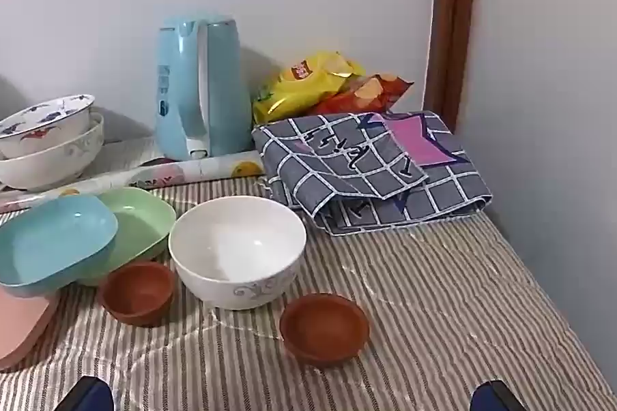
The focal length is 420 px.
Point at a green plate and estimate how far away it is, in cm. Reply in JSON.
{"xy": [145, 217], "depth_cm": 47.6}
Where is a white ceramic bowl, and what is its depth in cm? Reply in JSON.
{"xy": [236, 250], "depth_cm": 41.4}
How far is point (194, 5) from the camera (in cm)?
56.6
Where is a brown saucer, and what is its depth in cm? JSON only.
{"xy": [323, 327], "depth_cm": 35.5}
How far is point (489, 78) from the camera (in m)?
0.598
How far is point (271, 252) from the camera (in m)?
0.404
